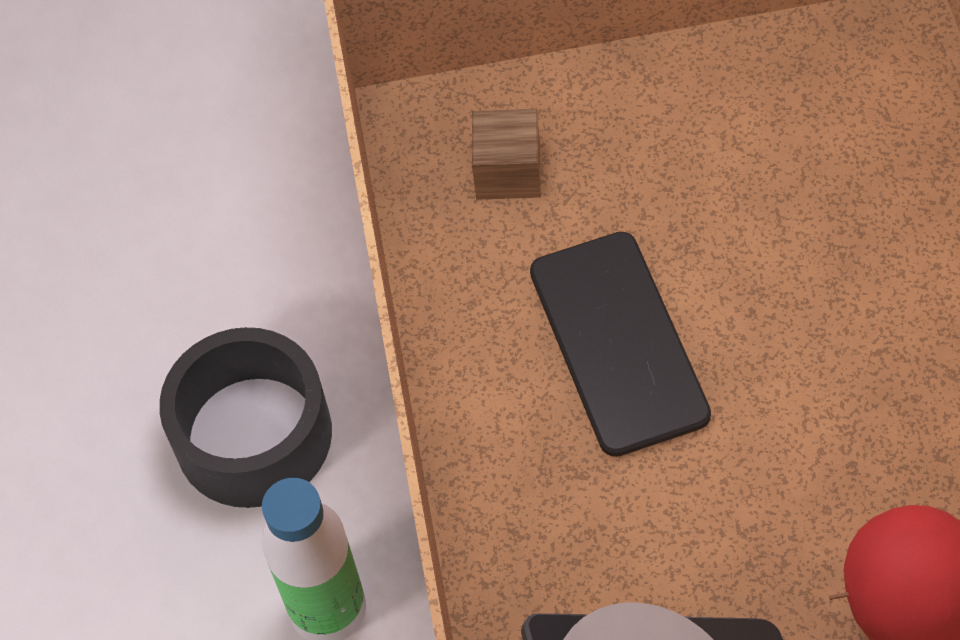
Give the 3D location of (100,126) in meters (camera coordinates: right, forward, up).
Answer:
(-0.248, 1.352, 0.126)

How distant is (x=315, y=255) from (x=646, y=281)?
0.208 meters

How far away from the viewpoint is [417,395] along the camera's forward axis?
1.235 metres

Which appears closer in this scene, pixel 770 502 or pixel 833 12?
pixel 770 502

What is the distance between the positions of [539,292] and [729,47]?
22.2 cm

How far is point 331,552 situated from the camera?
1078 millimetres

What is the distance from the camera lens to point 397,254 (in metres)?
1.285

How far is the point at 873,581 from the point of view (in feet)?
3.562

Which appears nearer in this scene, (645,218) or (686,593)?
(686,593)

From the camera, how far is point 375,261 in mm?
1029

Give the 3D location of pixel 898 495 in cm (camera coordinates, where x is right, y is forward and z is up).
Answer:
(23.9, 118.3, -10.0)

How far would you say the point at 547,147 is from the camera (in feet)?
4.319

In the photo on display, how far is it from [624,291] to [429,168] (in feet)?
0.513

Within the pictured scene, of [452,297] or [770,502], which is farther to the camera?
[452,297]

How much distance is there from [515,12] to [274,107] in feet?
0.560

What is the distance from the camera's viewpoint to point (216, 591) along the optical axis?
1186 millimetres

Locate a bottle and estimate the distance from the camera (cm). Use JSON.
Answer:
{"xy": [311, 562], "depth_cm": 107.3}

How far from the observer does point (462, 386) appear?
123.6 cm
